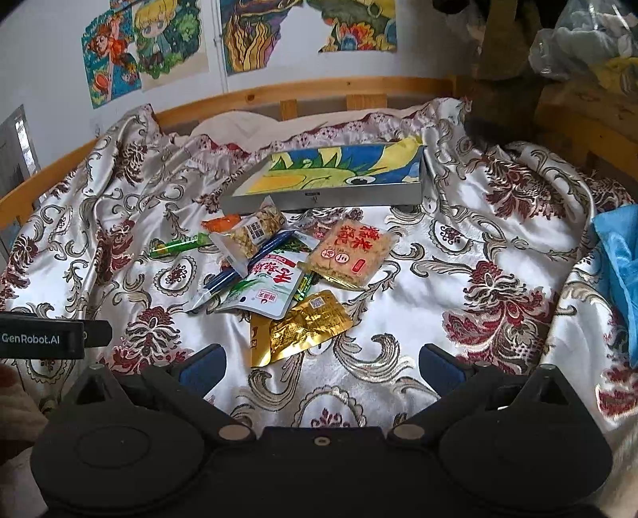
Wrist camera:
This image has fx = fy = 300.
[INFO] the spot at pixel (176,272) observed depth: 38.6 centimeters
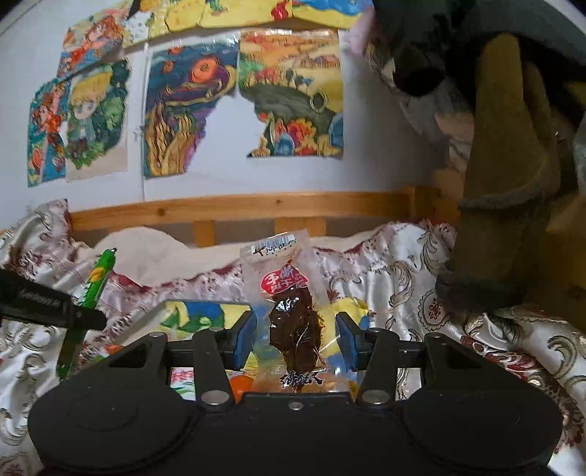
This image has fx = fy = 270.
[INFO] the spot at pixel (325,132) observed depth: 62.8 centimeters
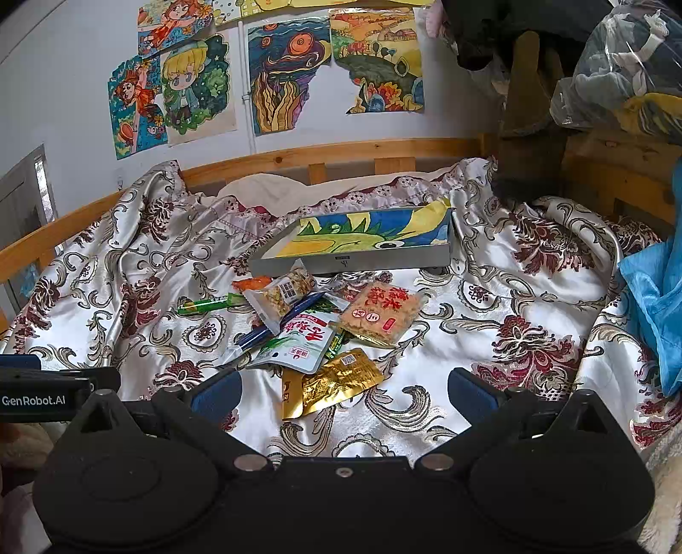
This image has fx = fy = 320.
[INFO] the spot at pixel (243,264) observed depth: 60.6 centimeters
